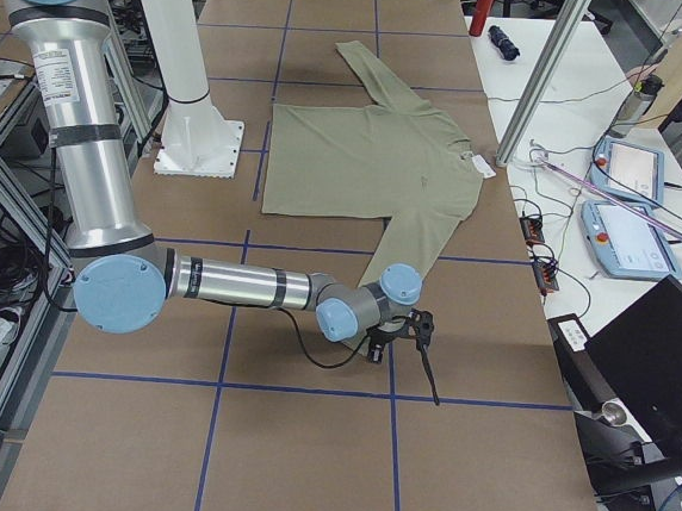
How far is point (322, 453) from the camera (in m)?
0.936
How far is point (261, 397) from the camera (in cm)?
100.3
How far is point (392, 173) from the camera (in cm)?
141.7
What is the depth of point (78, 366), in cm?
104.3
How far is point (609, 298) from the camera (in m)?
1.275
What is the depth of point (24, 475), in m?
0.910
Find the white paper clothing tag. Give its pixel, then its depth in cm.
(481, 163), 144.5 cm
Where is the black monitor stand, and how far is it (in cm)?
(624, 469), 97.4 cm
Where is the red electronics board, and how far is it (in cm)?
(531, 226), 137.8 cm
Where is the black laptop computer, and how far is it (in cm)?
(636, 356), 88.3 cm
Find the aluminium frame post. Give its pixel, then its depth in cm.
(577, 4), 102.3 cm
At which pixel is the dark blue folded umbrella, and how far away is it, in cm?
(498, 37), 204.5 cm
